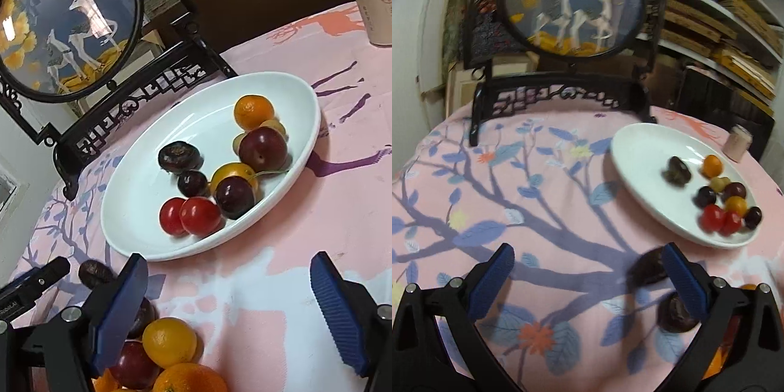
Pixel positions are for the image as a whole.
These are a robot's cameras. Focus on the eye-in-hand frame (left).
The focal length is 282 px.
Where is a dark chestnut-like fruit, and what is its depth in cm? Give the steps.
Location: (180, 156)
Edge pixels: (158, 163), (200, 152)
Span in the image = √((200 - 158)² + (163 - 152)²) = 43 px
Real span ≈ 4.6 cm
Distance from the camera = focal length · real span / span in the image = 282 · 4.6 / 43 = 30.2 cm
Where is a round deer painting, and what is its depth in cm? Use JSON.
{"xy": [70, 23], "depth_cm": 36.9}
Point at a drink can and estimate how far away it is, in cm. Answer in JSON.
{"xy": [383, 9], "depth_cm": 25.4}
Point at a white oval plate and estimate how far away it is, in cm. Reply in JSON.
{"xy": [143, 206], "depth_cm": 30.7}
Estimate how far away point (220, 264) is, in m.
0.210
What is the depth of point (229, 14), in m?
0.999
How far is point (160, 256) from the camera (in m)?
0.196
